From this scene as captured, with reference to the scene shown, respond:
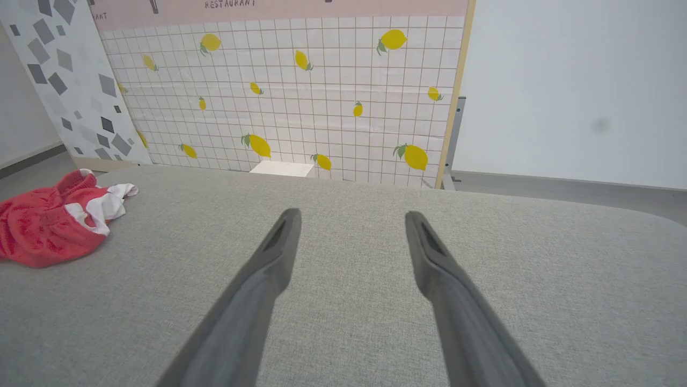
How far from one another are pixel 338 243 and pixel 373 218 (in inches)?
2.55

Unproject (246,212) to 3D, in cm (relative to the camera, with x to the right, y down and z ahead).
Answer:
(-13.0, 2.6, 35.7)

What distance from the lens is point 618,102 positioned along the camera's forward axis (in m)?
0.756

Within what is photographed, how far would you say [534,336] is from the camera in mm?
215

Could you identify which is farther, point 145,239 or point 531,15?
point 531,15

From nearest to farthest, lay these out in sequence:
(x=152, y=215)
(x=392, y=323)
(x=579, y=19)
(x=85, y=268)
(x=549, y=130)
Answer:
(x=392, y=323) < (x=85, y=268) < (x=152, y=215) < (x=579, y=19) < (x=549, y=130)

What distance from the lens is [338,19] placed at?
68.0cm

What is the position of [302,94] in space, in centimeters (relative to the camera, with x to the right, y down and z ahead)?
(-12.3, -30.0, 80.6)

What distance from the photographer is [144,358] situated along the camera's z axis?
20.1 centimetres

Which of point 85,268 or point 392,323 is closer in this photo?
point 392,323

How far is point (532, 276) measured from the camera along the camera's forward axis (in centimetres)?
26.6

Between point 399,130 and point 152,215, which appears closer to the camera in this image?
point 152,215

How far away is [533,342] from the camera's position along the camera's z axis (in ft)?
0.692

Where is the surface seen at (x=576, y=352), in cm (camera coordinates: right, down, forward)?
(18.8, 12.9, 20.3)

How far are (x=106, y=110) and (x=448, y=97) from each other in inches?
49.18

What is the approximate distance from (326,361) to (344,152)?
2.366 ft

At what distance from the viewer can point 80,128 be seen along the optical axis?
108.4 cm

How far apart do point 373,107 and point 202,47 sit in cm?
55.7

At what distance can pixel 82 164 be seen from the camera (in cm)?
115.4

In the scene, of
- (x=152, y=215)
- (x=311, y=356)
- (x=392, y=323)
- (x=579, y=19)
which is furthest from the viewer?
(x=579, y=19)

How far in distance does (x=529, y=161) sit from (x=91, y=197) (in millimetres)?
1138

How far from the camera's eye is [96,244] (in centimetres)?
29.8

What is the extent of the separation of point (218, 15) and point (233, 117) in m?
0.299
